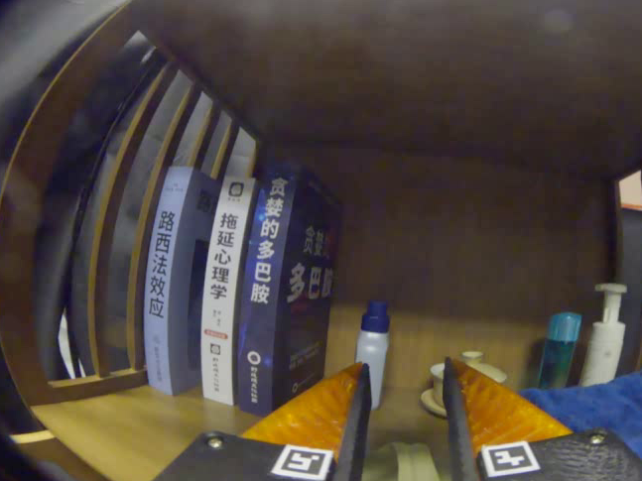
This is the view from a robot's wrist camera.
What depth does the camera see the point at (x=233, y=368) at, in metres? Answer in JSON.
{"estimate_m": 0.279}
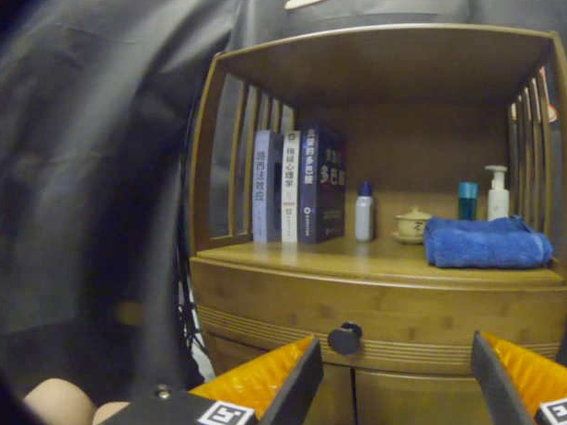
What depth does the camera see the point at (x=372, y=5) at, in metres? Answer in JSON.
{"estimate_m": 0.683}
